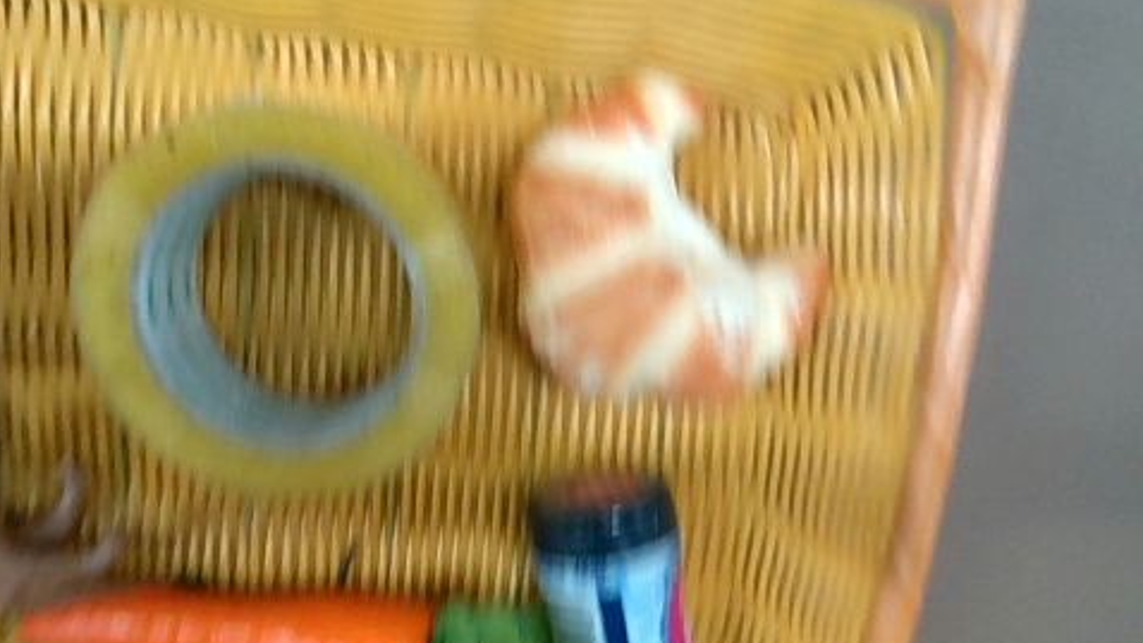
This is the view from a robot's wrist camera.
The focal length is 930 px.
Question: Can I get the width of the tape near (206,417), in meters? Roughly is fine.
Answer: Probably around 0.11 meters.

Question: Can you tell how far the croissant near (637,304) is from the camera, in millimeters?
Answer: Somewhere near 260 millimeters.

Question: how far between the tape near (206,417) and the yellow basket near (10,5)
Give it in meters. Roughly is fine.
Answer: 0.14 meters or so.

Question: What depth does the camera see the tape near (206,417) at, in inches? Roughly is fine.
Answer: Its depth is about 11 inches.

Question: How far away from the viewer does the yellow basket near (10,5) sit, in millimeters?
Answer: Maybe 273 millimeters.

